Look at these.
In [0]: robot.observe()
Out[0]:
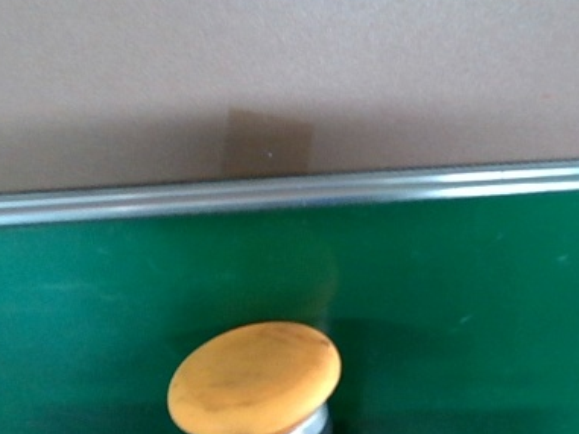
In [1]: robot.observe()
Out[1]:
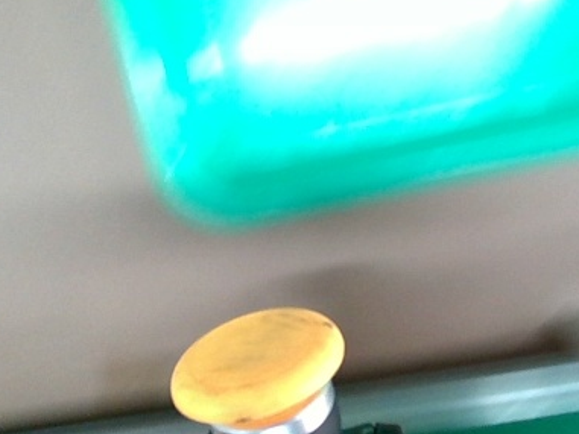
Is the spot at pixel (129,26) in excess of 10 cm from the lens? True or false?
True.
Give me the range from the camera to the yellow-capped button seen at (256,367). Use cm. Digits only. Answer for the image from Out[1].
13.0
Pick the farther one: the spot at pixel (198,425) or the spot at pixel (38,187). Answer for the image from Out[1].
spot at pixel (38,187)
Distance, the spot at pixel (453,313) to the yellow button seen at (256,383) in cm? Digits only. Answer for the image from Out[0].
5.1
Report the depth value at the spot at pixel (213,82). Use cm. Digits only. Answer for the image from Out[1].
24.4
